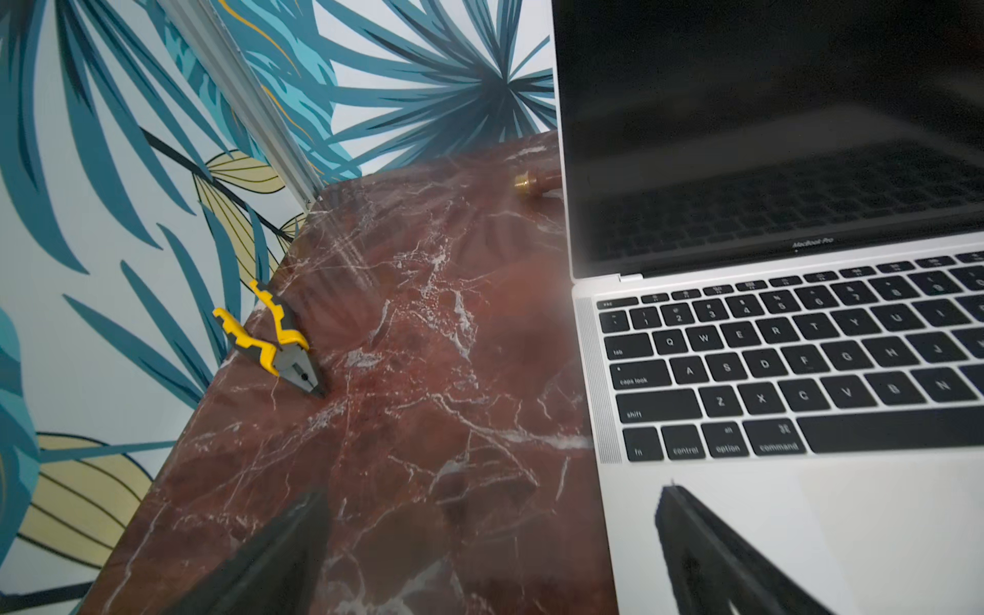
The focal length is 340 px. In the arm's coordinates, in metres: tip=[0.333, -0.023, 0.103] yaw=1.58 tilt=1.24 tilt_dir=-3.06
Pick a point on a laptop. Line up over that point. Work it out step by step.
Laptop: at (774, 131)
Where the gripper would land: (530, 564)
Gap right in the picture ≈ 0.148 m
Gap up in the picture ≈ 0.153 m
Picture right, in the arm's axes = (cos(yaw), sin(yaw)) = (cos(1.58), sin(1.58)) = (-0.009, 1.000)
Picture up, in the arm's axes = (-sin(yaw), cos(yaw)) = (-1.000, -0.009)
Move = gap right * picture right + gap up * picture up = 0.148 * (-0.009, 1.000) + 0.153 * (-1.000, -0.009) = (-0.154, 0.147) m
New position = tip + move = (0.333, -0.023) + (-0.154, 0.147) = (0.179, 0.124) m
Distance to move = sqrt((-0.154)^2 + 0.147^2) = 0.213 m
Lined up to begin with (within 0.02 m)? 0.213 >= 0.02, so no
